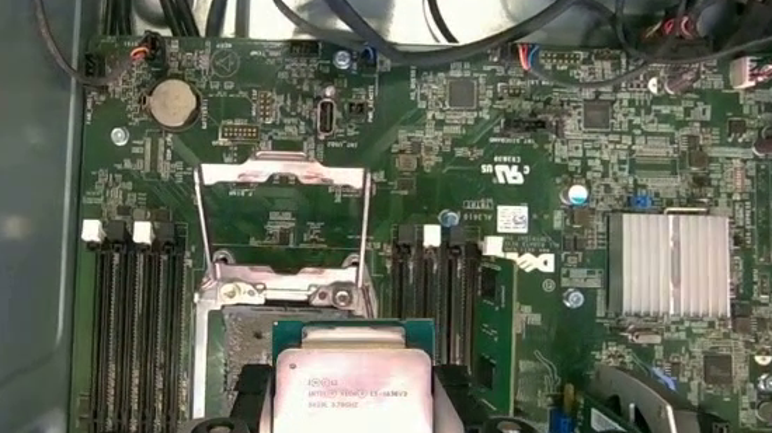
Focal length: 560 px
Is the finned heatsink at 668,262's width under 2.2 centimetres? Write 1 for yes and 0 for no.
0
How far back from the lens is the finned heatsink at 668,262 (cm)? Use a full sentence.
From the viewpoint of this photo, the finned heatsink at 668,262 is 22 centimetres away.
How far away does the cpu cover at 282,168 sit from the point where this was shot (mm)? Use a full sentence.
The estimated depth of the cpu cover at 282,168 from the camera is 238 millimetres.
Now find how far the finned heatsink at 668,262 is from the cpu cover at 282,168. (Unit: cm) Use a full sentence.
The straight-line distance between the cpu cover at 282,168 and the finned heatsink at 668,262 is 16 centimetres.
